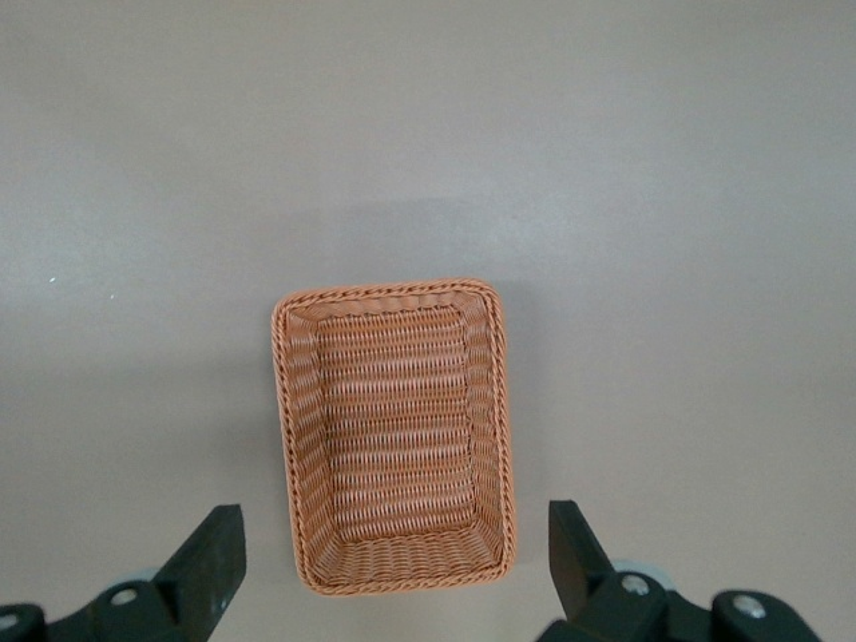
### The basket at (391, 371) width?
24.4 centimetres.

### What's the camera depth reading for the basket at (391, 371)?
60.6 centimetres.

